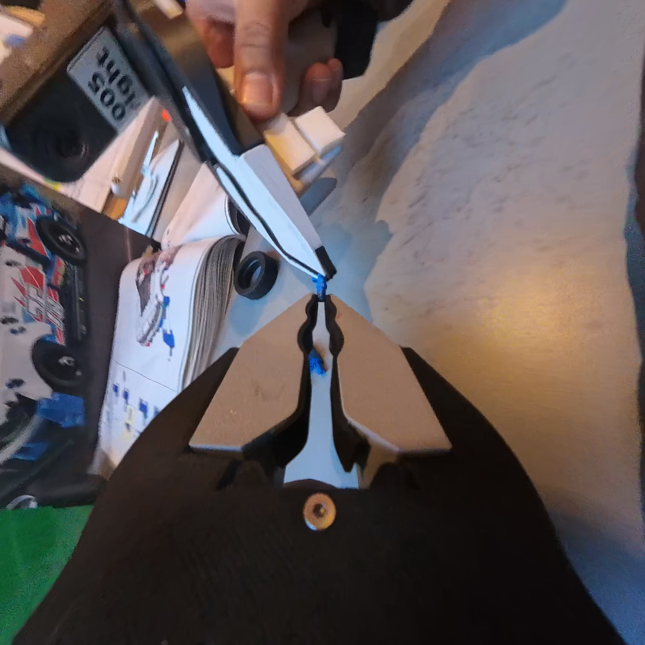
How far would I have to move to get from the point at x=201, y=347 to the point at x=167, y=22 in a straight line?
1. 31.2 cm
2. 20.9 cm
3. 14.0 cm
2
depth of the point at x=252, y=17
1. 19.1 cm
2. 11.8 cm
2
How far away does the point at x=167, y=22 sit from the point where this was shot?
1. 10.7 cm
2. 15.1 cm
1
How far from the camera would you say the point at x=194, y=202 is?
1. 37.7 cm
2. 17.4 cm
1
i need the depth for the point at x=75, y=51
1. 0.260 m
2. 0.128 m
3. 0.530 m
2
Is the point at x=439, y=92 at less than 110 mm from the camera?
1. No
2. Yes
1
